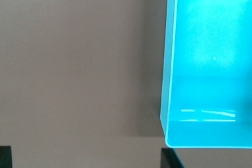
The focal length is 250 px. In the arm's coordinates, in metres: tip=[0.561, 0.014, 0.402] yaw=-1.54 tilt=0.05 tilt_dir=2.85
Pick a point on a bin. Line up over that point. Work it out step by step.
Bin: at (169, 66)
Going straight down, the gripper lands at: (101, 57)
Gap right in the image: about 0.133 m
Gap up in the image: about -0.008 m
Image right, in the arm's axes = (cos(yaw), sin(yaw)) = (cos(-1.54), sin(-1.54)) = (0.031, -1.000)
Image up, in the arm's axes = (-sin(yaw), cos(yaw)) = (1.000, 0.031)
Move = gap right * image right + gap up * image up = 0.133 * (0.031, -1.000) + (-0.008) * (1.000, 0.031) = (-0.004, -0.133) m
Goal = tip + move = (0.561, 0.014) + (-0.004, -0.133) = (0.557, -0.119) m
Distance to move = sqrt((-0.004)^2 + (-0.133)^2) = 0.133 m
Lined up before the move (within 0.02 m)? 0.133 >= 0.02, so no
